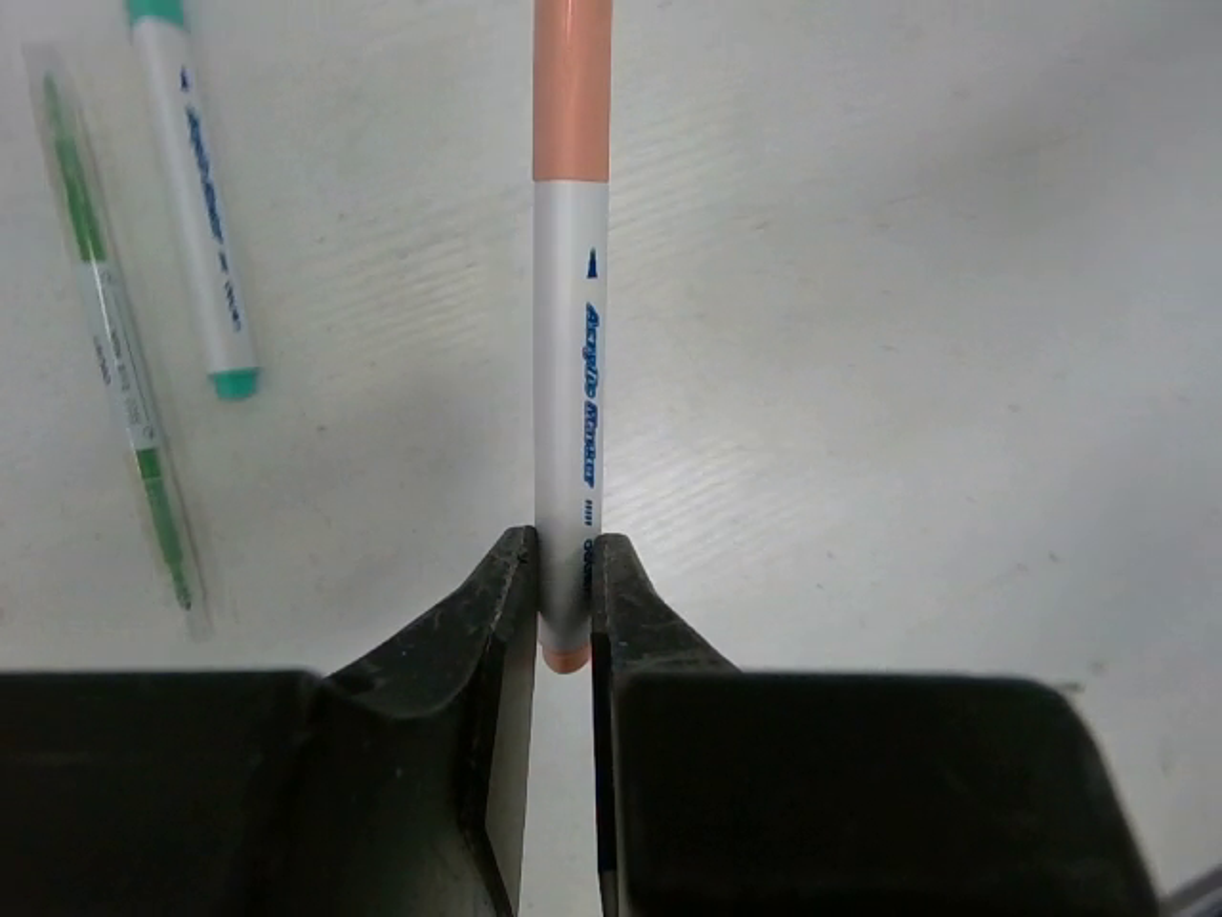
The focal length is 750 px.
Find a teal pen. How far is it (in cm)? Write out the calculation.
Position in the image: (201, 213)
Edge pixels: (173, 202), (218, 192)
Size in pixels = sqrt((218 - 173)**2 + (202 - 192)**2) = 46 px
Physical size ~ 1.1 cm
Depth = focal length * physical size / size in pixels = 750 * 1.1 / 46 = 17.9 cm
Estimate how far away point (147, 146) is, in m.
0.193
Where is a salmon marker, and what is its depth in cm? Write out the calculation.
Position in the image: (569, 381)
Edge pixels: (533, 337), (604, 337)
Size in pixels = 604 - 533 = 71 px
Physical size ~ 1.2 cm
Depth = focal length * physical size / size in pixels = 750 * 1.2 / 71 = 12.7 cm
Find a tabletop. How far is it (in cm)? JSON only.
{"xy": [917, 289], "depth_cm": 23.9}
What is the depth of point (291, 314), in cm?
20.5
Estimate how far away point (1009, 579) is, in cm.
25.9
